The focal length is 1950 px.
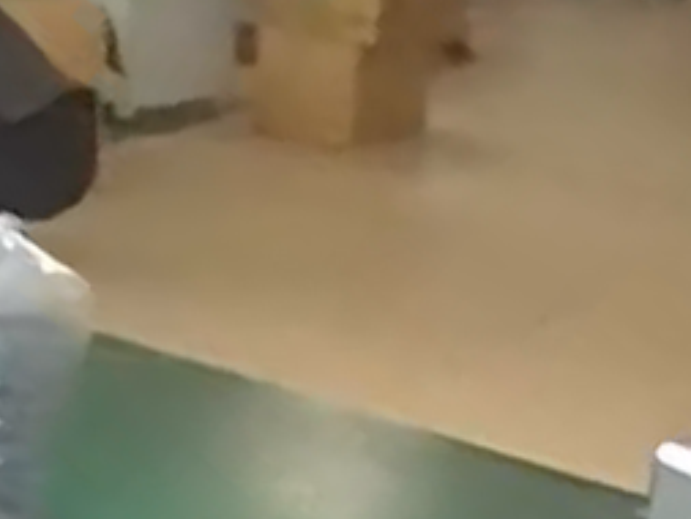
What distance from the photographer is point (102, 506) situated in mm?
1200

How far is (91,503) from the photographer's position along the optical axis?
119.5 cm

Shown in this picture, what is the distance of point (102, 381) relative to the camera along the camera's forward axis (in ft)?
4.413

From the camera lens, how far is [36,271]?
1087 mm

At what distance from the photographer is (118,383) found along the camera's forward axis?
136.7cm

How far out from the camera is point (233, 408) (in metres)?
1.446

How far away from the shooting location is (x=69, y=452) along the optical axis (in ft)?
4.023

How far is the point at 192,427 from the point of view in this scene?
4.499ft

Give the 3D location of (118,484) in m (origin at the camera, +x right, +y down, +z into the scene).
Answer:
(-0.142, 0.142, 1.233)
